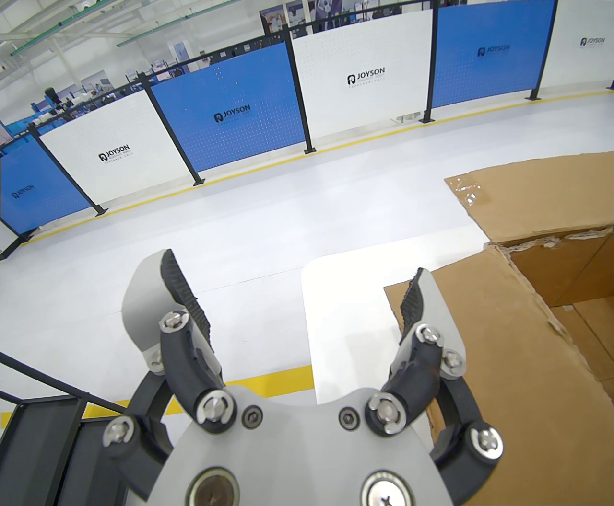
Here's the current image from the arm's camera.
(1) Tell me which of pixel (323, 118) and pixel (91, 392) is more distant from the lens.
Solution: pixel (323, 118)
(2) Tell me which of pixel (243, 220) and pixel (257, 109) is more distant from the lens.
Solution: pixel (257, 109)
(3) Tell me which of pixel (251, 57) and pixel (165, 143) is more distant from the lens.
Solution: pixel (165, 143)
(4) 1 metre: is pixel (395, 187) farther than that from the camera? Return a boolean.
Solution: true
